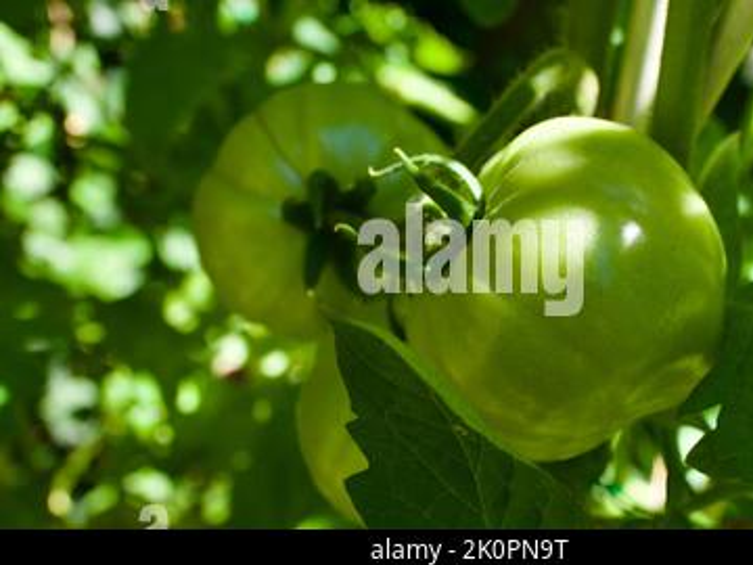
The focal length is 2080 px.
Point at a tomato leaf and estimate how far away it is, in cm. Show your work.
Position in the image: (431, 450)
Edges: (337, 363), (580, 526)
Span in the image = sqrt((580 - 337)**2 + (526 - 363)**2) = 293 px
Actual span ~ 5.9 cm
Depth = focal length * actual span / span in the image = 2080 * 5.9 / 293 = 41.9 cm
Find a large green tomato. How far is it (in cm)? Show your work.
Position in the image: (620, 294)
Edges: (519, 453), (649, 143)
Span in the image = sqrt((649 - 519)**2 + (453 - 143)**2) = 336 px
Actual span ~ 7.1 cm
Depth = focal length * actual span / span in the image = 2080 * 7.1 / 336 = 44.0 cm
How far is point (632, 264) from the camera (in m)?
0.433
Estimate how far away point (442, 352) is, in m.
0.446
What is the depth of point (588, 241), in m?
0.432
